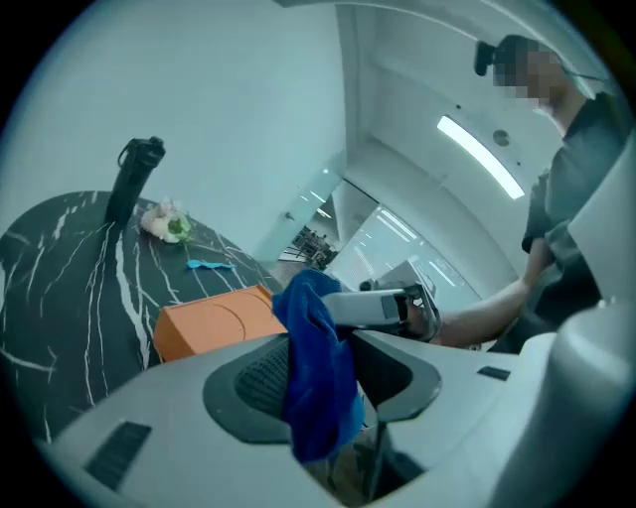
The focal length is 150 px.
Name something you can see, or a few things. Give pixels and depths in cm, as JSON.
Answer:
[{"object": "cloth", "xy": [316, 377], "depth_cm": 8.8}]

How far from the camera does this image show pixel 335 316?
0.337ft

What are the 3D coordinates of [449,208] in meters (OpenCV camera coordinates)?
(2.496, -0.932, 2.299)

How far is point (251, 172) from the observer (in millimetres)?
1190

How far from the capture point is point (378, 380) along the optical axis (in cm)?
7.3

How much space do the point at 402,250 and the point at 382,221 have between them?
26.89 inches

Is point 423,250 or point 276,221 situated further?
point 423,250

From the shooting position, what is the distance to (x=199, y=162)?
0.740m

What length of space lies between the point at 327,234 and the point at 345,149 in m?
1.978

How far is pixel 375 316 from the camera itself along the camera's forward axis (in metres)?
0.109

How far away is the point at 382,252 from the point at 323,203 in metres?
1.464

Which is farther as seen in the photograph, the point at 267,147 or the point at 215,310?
the point at 267,147

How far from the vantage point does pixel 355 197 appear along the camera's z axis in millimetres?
3007

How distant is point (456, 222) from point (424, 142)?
1.602 meters

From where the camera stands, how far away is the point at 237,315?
229 mm

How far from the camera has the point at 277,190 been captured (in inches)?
65.08

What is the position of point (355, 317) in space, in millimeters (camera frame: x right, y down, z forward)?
(26, 46, 106)
